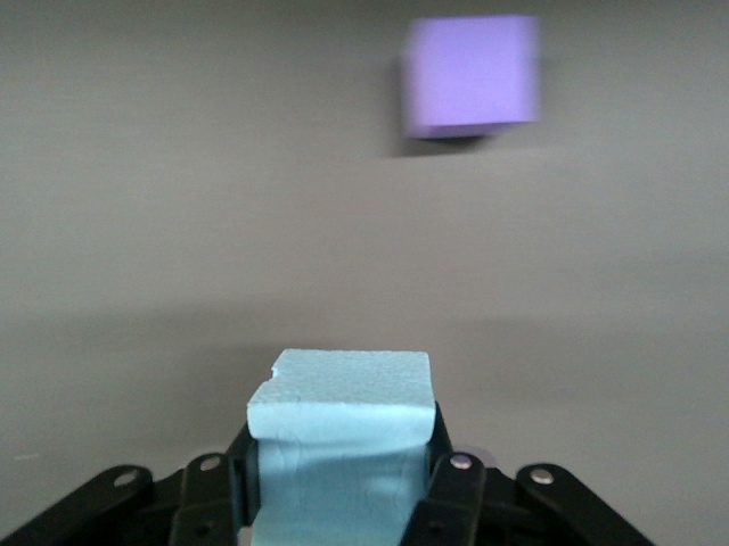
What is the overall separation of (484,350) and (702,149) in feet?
0.74

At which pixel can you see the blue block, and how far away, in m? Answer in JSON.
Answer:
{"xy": [343, 415], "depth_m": 0.132}

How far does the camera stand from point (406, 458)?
0.437 feet

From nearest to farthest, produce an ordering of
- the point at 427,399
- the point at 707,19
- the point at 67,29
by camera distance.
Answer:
the point at 427,399 → the point at 67,29 → the point at 707,19

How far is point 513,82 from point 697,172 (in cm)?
18.6

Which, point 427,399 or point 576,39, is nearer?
point 427,399

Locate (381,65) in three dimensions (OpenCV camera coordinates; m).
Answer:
(0.010, -0.148, 0.311)

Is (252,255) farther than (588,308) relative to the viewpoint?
No

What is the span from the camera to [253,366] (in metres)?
0.34

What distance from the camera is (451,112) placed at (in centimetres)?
26.5

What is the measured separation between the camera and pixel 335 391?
13.9 cm

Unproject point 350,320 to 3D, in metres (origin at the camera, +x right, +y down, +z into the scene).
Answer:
(-0.013, 0.035, 0.340)

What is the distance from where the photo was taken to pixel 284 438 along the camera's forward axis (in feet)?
0.44

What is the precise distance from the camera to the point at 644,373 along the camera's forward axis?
1.184 feet

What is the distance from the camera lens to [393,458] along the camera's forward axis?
0.438ft

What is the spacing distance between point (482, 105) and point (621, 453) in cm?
31.3

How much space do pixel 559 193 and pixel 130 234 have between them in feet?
1.05

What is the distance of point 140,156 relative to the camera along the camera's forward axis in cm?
31.1

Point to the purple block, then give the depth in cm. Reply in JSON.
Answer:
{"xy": [469, 76], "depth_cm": 26.1}
